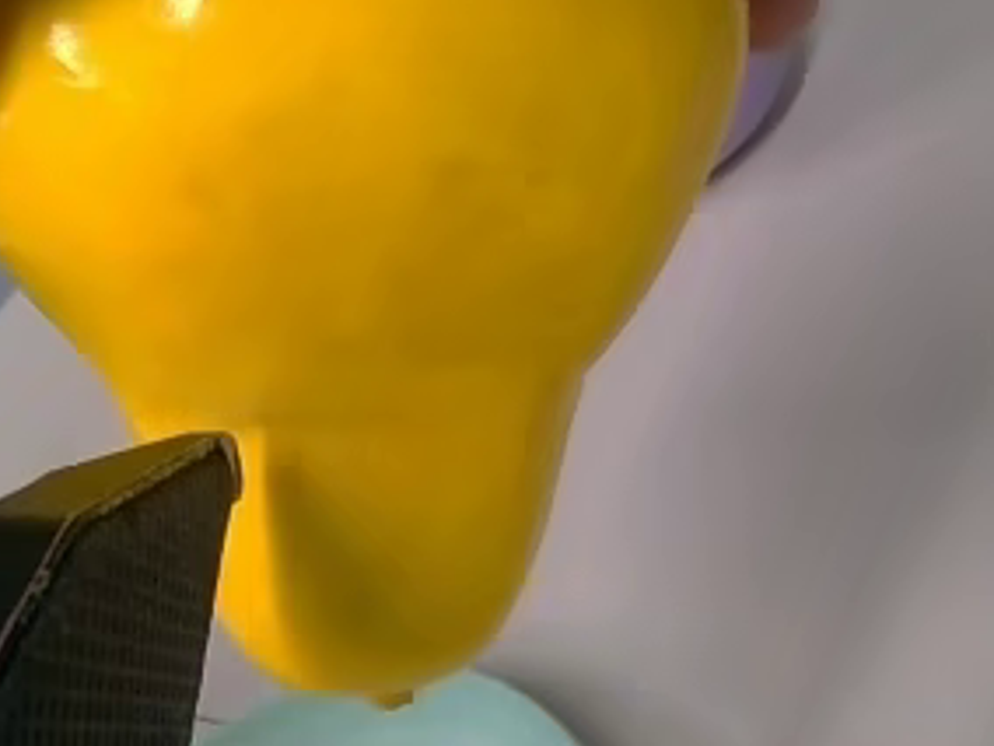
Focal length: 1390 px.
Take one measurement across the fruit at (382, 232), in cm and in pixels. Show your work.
Real span: about 5.8 cm
Edge pixels: (116, 398), (746, 6)
Apparent span = sqrt((746 - 116)^2 + (398 - 6)^2) = 742 px
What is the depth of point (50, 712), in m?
0.070
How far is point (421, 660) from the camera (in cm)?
12.3
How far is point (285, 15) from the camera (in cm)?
8.7
